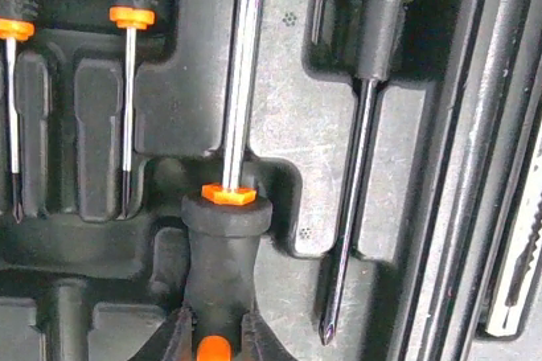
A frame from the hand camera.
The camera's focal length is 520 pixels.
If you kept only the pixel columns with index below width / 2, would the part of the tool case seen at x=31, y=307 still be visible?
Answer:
yes
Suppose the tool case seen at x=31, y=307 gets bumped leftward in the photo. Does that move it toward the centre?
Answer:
no
